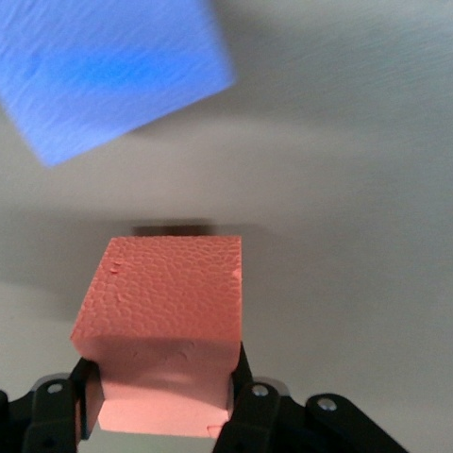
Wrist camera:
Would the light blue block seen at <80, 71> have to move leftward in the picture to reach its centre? no
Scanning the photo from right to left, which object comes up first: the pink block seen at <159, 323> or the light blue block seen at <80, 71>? the pink block
